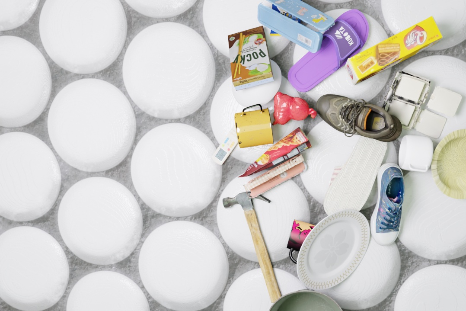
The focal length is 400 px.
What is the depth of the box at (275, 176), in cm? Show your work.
Opposite edges: (246, 191), (304, 160)
Physical size ≈ 18.2 cm
Size in the image = √((304 - 246)² + (191 - 160)²) = 66 px
Depth = focal length · physical size / size in the image = 400 · 18.2 / 66 = 110.3 cm
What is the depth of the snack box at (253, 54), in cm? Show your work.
Opposite edges: (244, 30), (254, 86)
Physical size ≈ 14.9 cm
Size in the image = √((254 - 244)² + (86 - 30)²) = 57 px
Depth = focal length · physical size / size in the image = 400 · 14.9 / 57 = 104.6 cm
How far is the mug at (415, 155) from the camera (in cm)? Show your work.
Opposite edges: (415, 135), (415, 171)
Physical size ≈ 9.4 cm
Size in the image = 171 - 135 = 36 px
Depth = focal length · physical size / size in the image = 400 · 9.4 / 36 = 104.4 cm
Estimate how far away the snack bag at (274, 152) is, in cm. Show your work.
Opposite edges: (239, 177), (305, 134)
Physical size ≈ 21.1 cm
Size in the image = √((305 - 239)² + (177 - 134)²) = 79 px
Depth = focal length · physical size / size in the image = 400 · 21.1 / 79 = 106.8 cm
